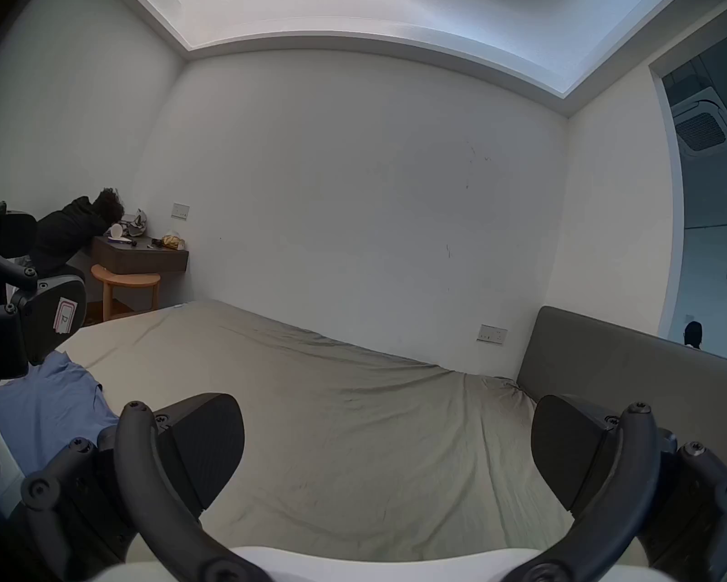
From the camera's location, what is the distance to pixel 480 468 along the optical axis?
599 mm

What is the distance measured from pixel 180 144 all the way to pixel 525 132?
2.46m

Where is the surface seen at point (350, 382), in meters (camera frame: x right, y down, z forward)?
(-0.057, 0.374, 1.022)

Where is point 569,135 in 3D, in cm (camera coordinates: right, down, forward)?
(140.3, -106.4, 116.6)

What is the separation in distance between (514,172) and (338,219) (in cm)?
109.6

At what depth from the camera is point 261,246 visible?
1454 millimetres

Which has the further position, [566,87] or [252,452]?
[566,87]

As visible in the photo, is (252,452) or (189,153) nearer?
(252,452)

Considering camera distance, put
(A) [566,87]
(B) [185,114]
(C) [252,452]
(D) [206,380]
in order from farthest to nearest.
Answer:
(B) [185,114] > (A) [566,87] > (D) [206,380] > (C) [252,452]

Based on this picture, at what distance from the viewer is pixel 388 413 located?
85.5cm

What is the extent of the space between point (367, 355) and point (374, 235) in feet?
2.13

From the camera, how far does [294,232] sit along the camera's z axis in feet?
4.68

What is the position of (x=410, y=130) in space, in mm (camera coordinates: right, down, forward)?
(261, -937, 1300)

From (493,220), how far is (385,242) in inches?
25.04

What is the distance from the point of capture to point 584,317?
90.3 centimetres

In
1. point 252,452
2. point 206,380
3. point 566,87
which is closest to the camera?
point 252,452

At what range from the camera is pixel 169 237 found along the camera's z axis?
1.40m

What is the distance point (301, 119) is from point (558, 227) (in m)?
1.75

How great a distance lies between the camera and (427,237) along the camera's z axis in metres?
1.36

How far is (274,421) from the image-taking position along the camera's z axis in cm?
66.4

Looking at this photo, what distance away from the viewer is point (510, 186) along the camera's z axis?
1.28 meters

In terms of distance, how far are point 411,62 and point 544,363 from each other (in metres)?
2.02

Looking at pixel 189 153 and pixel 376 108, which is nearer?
pixel 376 108
